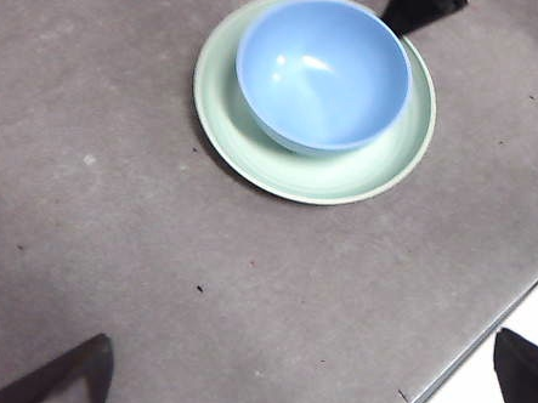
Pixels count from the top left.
Is the blue bowl seen at (324,77) too wide to fit between gripper fingers opened all the way to 8 centimeters?
yes
Judging by the image, which way, down or up, should the blue bowl seen at (324,77) go to reach the green plate seen at (343,177)?
down
